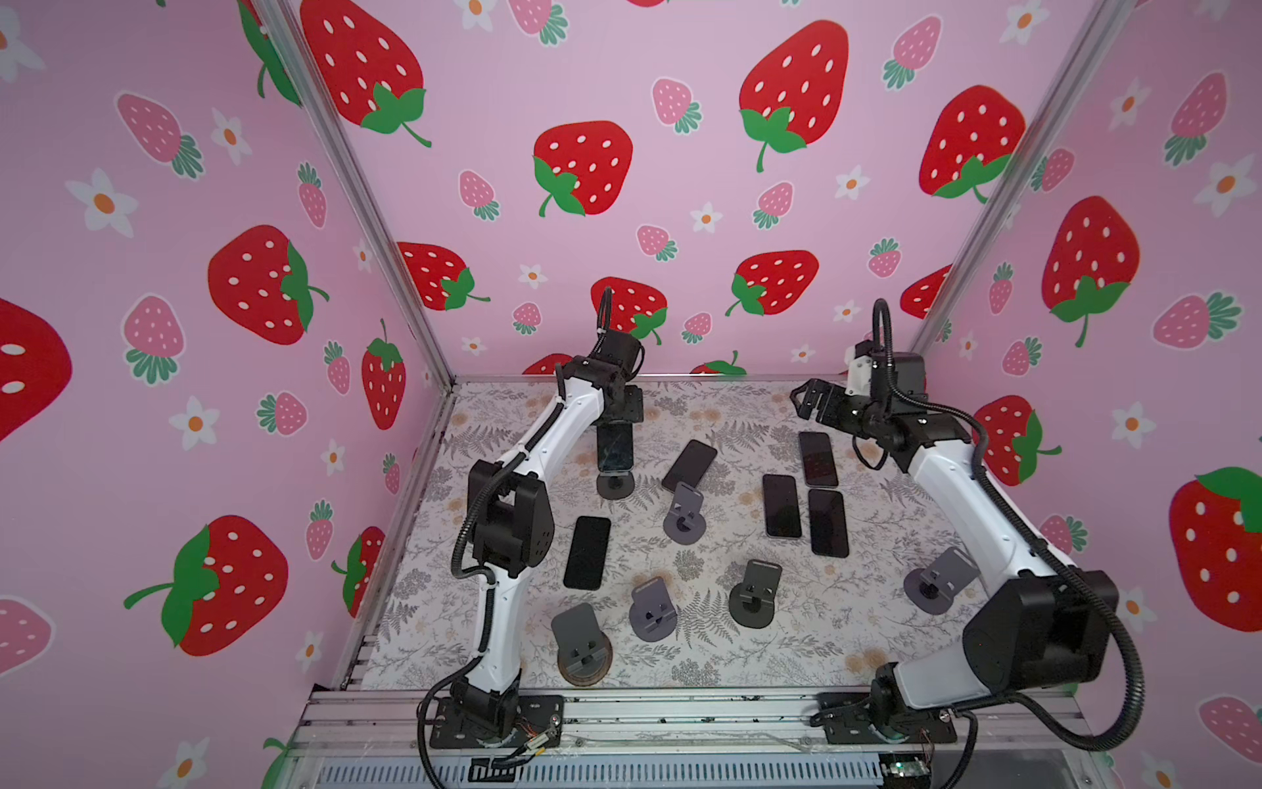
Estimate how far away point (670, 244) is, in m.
0.998
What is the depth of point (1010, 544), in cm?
46.2
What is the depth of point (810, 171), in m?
0.882
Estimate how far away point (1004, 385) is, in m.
0.920
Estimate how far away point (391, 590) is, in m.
0.903
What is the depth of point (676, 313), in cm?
113.1
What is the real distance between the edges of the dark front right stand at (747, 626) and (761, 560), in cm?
14.5
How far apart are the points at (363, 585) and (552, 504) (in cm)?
38.6
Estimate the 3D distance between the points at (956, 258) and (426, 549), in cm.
124.0
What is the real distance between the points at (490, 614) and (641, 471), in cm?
50.5
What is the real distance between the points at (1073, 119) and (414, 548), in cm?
138.2
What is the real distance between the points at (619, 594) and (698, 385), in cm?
56.9
